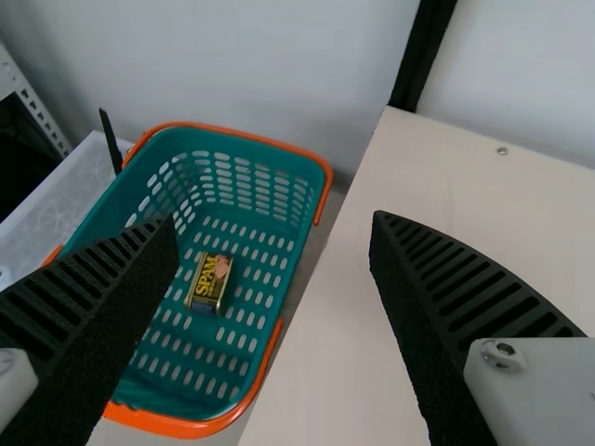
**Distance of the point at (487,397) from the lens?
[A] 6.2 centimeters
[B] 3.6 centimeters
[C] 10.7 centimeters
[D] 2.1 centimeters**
A

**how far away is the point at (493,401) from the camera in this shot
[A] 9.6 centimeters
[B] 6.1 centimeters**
B

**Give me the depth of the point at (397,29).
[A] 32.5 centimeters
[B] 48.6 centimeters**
B

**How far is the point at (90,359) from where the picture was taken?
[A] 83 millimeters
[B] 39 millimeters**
A

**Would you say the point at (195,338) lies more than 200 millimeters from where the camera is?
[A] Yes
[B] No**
A

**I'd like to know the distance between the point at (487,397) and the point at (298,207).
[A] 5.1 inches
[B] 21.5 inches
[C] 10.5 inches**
B

